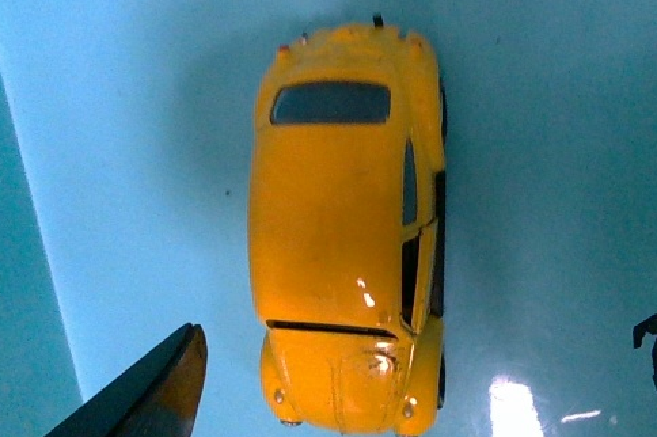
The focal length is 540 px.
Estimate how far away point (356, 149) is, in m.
0.11
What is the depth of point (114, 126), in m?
0.17
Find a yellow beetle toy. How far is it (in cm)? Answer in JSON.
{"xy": [345, 227], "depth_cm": 11.1}
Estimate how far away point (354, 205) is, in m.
0.11
